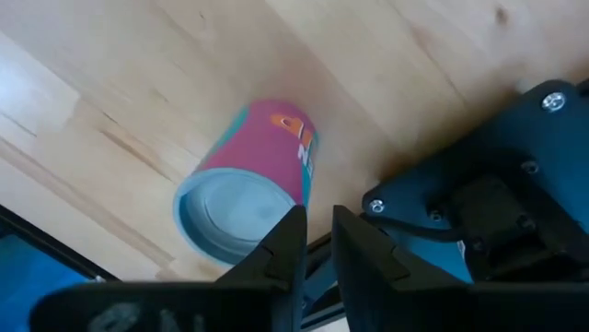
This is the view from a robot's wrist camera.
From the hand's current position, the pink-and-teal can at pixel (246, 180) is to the left.
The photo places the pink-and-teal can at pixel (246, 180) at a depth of 13.1 centimeters.
